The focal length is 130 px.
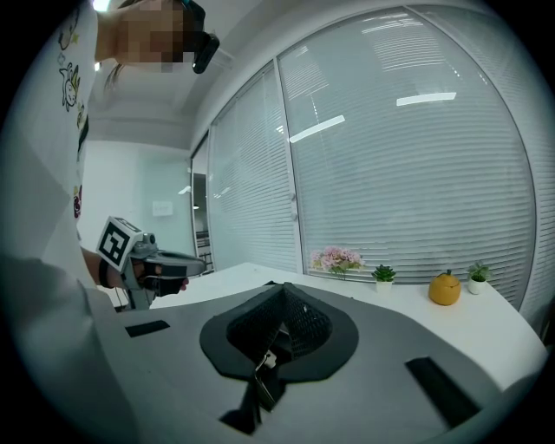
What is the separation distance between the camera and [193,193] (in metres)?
2.029

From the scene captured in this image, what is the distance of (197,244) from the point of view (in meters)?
2.055

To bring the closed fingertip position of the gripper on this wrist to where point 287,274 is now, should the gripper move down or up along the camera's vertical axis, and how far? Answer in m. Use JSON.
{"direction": "down", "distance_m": 0.214}

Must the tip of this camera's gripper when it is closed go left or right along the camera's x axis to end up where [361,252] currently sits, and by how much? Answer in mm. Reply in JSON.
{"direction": "right", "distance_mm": 307}

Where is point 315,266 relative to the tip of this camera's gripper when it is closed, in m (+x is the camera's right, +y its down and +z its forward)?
(0.140, 0.124, 0.364)

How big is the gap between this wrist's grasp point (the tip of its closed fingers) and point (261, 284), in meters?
0.483

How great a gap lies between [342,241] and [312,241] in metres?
0.134

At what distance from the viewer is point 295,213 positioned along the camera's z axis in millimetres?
598

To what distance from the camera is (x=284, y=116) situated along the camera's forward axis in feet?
2.041

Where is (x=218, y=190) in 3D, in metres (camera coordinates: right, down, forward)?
(-0.583, -0.283, 1.168)

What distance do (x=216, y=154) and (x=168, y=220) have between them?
4.307ft

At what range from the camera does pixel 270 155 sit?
0.710 metres

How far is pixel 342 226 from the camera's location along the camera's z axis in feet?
1.568

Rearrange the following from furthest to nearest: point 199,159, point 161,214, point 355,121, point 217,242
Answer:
point 199,159, point 161,214, point 217,242, point 355,121

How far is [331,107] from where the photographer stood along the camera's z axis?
1.500 feet

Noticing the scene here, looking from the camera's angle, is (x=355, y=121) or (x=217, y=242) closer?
(x=355, y=121)

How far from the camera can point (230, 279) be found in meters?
0.593

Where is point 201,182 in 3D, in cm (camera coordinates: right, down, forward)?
(-143.8, -68.7, 214.6)

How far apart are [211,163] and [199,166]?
1.111 m

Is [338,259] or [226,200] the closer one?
[338,259]

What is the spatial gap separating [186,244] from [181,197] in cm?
79.1

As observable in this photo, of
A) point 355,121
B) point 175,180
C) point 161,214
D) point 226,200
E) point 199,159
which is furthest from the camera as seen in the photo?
point 199,159

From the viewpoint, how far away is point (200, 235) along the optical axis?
212.7 centimetres

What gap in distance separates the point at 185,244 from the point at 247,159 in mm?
1825

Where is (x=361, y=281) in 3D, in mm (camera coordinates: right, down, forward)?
(304, 230, 417)

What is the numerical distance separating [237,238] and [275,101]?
0.996 metres

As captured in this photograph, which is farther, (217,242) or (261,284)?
(217,242)
